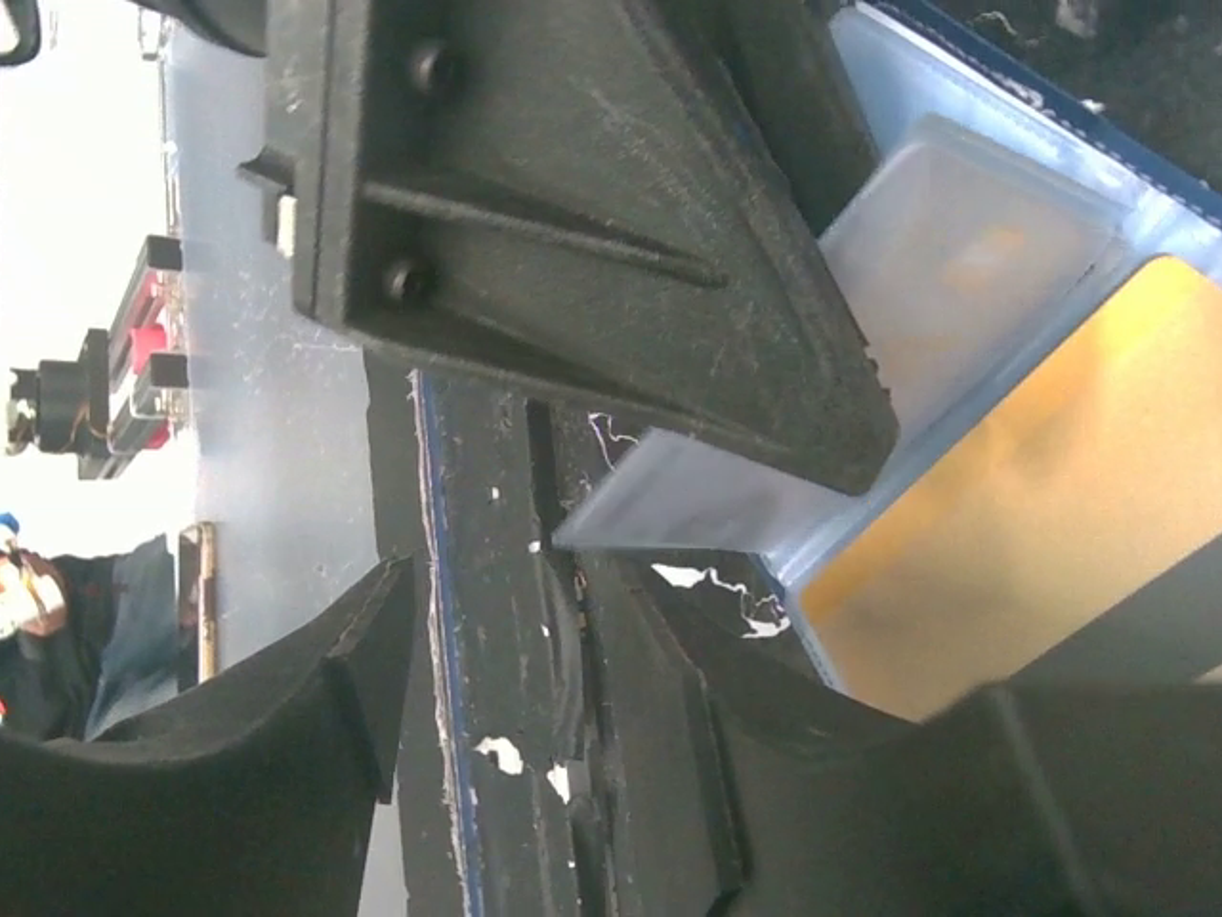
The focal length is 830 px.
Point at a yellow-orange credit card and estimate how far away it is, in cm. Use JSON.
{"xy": [1158, 430], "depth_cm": 12.3}
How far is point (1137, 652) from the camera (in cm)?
12.7
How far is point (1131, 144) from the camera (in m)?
0.13
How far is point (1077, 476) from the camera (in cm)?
13.2
